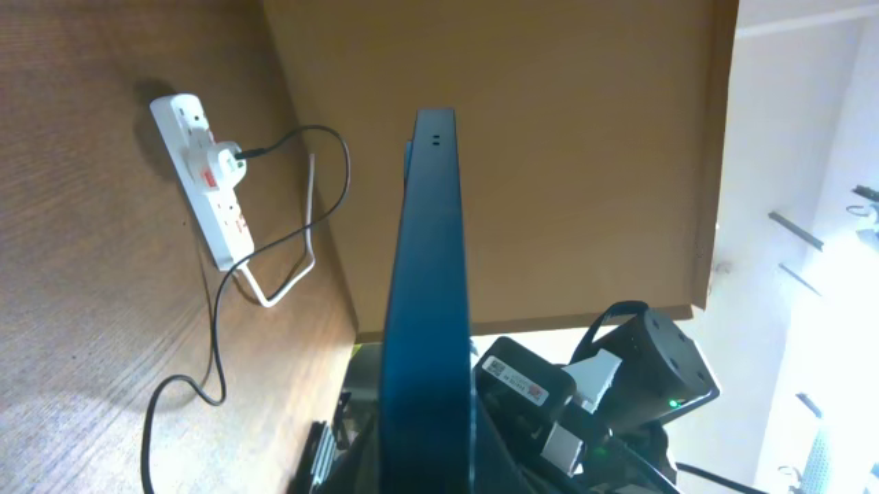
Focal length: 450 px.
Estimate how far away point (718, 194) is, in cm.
86.8
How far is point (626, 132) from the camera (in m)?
0.841
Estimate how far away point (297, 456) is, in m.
0.677
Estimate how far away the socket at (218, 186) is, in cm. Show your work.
True size ≈ 19.7 cm
Endpoints: (181, 95), (247, 255)
Size in the image = √((247 − 181)² + (255 − 95)²) = 173 px
Distance = focal length × true size ÷ size in the image = 450 × 19.7 ÷ 173 = 51.2 cm
